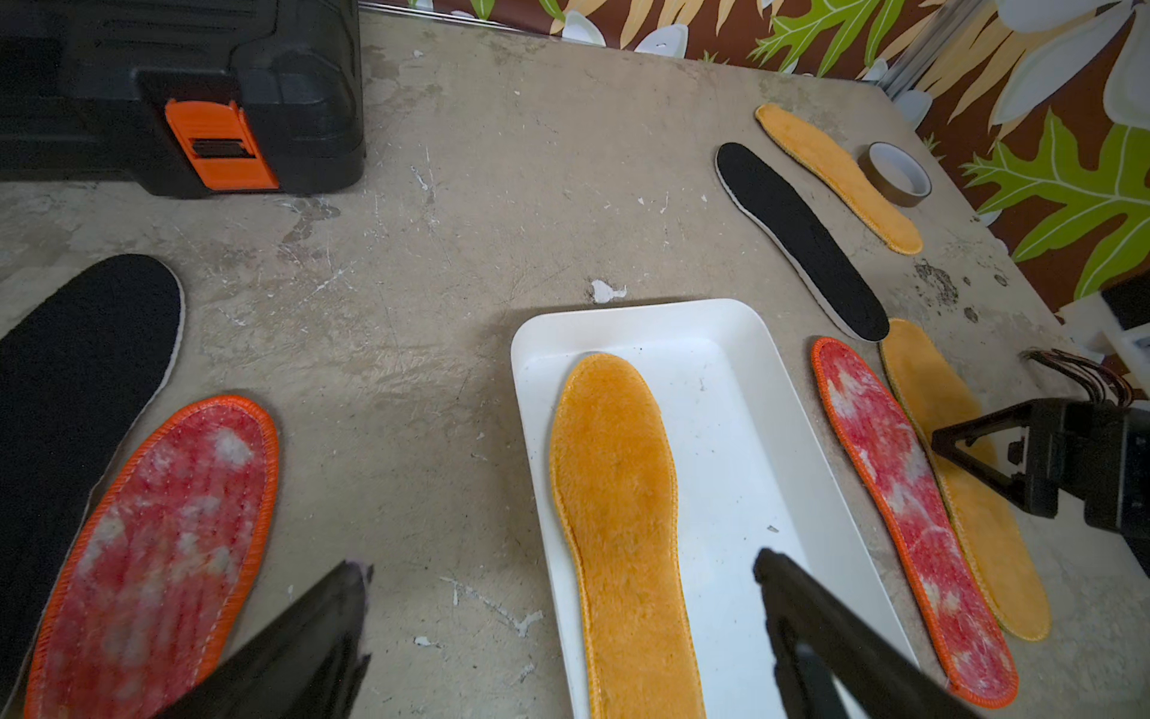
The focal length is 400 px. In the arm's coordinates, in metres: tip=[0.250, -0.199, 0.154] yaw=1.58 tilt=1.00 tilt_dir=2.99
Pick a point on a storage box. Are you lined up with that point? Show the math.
Storage box: pixel (734, 437)
Going straight down, the gripper lands at: (506, 588)
Gap right in the image ≈ 0.156 m
Gap up in the image ≈ 0.090 m
Image right, in the arm's axes = (cos(yaw), sin(yaw)) = (cos(1.58), sin(1.58)) = (-0.009, 1.000)
Image up, in the arm's axes = (-sin(yaw), cos(yaw)) = (-1.000, -0.009)
Move = gap right * image right + gap up * image up = 0.156 * (-0.009, 1.000) + 0.090 * (-1.000, -0.009) = (-0.091, 0.155) m
Goal = tip + move = (0.250, -0.199) + (-0.091, 0.155) = (0.159, -0.044) m
Distance to move = sqrt((-0.091)^2 + 0.155^2) = 0.180 m
Lined up (within 0.02 m)? 0.180 >= 0.02, so no
